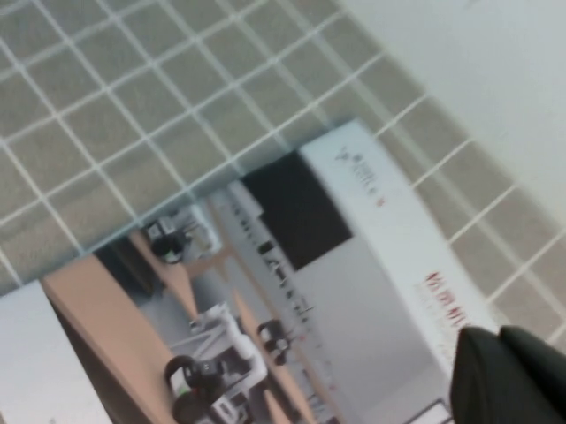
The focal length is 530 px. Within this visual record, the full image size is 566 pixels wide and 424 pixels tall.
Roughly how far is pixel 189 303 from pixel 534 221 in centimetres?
26.7

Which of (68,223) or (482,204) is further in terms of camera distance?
(482,204)

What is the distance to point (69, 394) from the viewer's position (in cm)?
29.9

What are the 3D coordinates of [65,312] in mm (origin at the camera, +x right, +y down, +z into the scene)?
(-125, 52, 315)

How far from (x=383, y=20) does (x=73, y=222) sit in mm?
280

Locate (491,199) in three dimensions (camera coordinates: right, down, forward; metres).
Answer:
(0.160, -0.019, 0.412)

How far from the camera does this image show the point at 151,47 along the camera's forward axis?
0.411 m

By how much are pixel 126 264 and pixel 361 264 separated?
0.152m

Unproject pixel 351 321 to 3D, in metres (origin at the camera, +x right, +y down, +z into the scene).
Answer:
(0.046, 0.064, 0.350)

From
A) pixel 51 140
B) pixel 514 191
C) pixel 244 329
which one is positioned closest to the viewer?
pixel 244 329

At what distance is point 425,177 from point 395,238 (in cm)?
6.4

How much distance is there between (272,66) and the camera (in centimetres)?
42.2

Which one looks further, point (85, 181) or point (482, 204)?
point (482, 204)

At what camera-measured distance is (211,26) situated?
16.80 inches

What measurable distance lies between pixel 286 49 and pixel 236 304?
8.44 inches

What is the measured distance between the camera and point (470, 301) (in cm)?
37.6

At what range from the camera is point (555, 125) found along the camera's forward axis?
0.367 meters

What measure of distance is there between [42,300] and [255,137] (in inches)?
7.15

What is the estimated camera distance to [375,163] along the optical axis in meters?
0.393

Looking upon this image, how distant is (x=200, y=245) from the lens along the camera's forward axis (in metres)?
0.345

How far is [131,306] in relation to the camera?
32.2cm

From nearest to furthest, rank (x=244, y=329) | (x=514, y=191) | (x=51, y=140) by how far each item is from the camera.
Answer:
(x=244, y=329), (x=51, y=140), (x=514, y=191)

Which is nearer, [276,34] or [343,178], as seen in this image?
[343,178]
